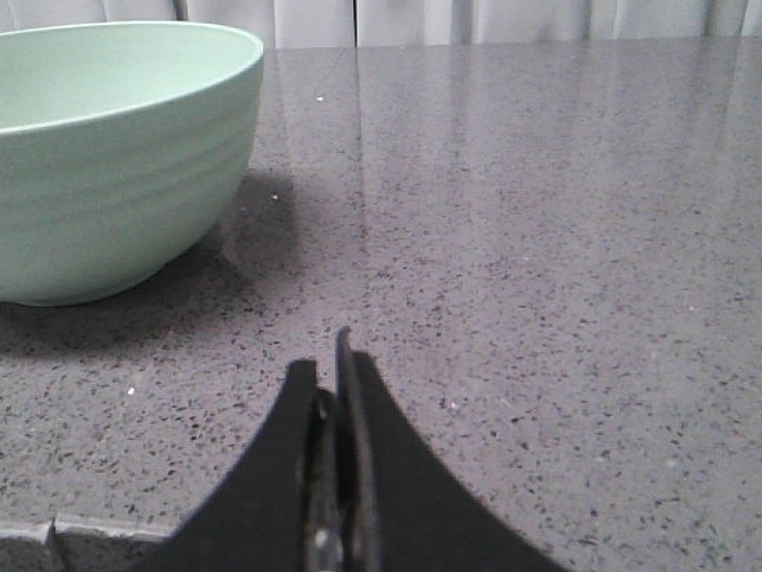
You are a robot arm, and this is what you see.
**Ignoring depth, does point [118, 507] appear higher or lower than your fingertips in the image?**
In the image, point [118, 507] appears lower than the fingertips.

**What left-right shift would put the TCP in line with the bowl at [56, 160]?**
Estimate: 90 millimetres to the left.

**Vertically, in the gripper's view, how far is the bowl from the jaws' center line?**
That's 10 millimetres up, gripper frame.

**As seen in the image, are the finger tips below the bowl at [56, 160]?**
Yes.

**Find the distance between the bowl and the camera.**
It's roughly 226 millimetres from the lens.

